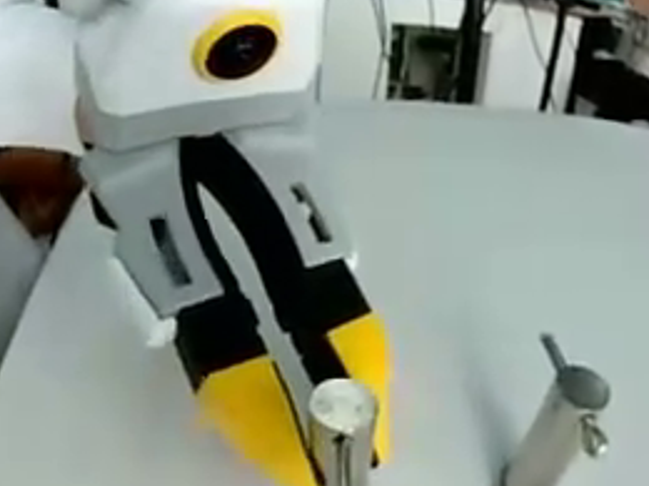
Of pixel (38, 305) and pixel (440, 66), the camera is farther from pixel (440, 66).
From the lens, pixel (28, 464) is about 18.4 centimetres away.
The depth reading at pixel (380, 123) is 51.2 centimetres.
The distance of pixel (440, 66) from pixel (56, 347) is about 267.5 centimetres.
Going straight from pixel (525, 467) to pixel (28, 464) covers 19.8 centimetres.
